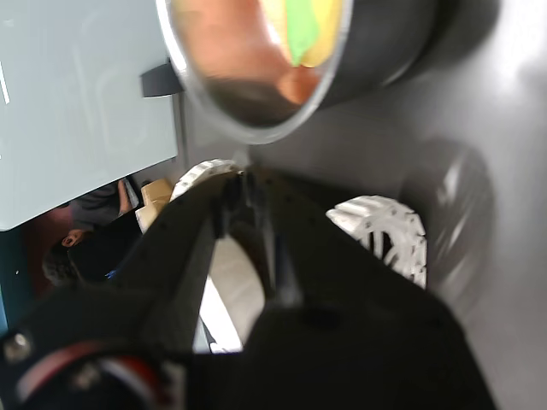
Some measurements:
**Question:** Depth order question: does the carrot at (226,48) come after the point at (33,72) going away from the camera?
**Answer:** no

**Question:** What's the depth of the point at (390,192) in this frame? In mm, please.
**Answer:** The camera is 278 mm from the point at (390,192).

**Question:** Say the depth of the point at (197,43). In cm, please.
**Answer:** The camera is 27.7 cm from the point at (197,43).

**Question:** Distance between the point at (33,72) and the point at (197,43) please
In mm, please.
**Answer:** Estimated: 299 mm.

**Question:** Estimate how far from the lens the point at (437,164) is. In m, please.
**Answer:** 0.230 m, roughly.

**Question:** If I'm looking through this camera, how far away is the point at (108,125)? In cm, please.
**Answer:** 51.8 cm, roughly.

